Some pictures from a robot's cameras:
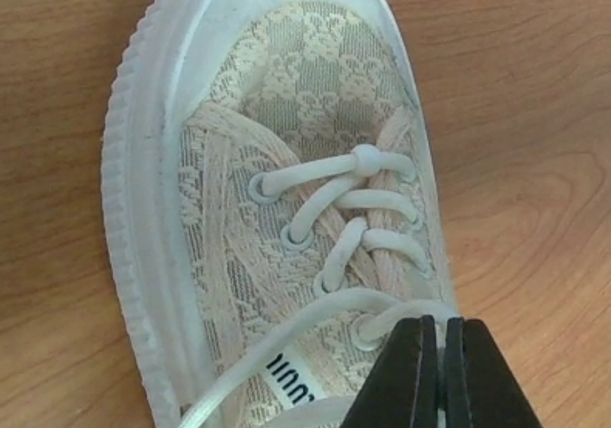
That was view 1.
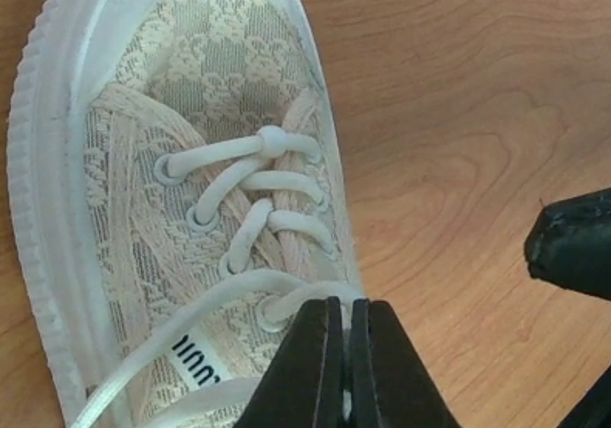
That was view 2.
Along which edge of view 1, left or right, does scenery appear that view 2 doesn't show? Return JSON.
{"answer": "left"}

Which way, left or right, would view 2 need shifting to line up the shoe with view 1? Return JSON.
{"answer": "right"}

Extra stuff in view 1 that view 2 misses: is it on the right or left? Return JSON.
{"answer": "left"}

